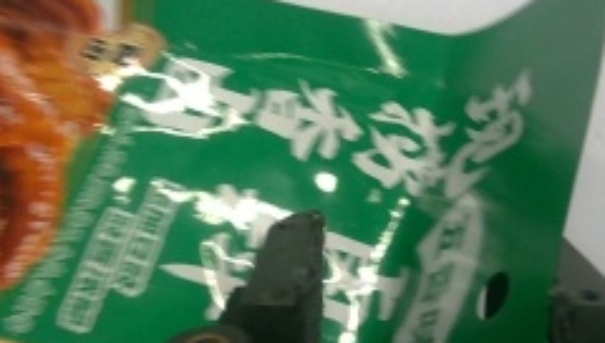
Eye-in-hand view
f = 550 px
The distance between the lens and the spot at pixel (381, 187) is 131 millimeters.
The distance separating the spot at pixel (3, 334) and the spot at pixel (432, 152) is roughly 103 millimeters.
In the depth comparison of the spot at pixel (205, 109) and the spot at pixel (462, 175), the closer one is the spot at pixel (462, 175).
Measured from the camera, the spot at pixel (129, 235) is 127 millimeters away.
